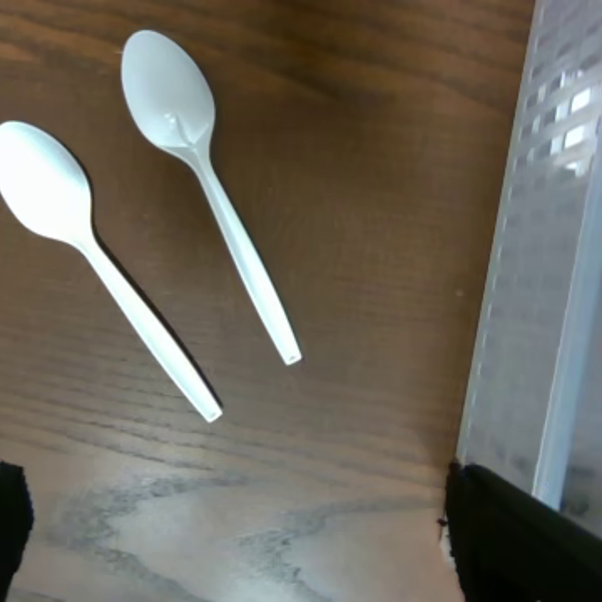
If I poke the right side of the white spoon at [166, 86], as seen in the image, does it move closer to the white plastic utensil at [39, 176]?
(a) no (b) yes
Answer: b
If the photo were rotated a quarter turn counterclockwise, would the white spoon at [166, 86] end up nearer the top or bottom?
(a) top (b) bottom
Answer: b
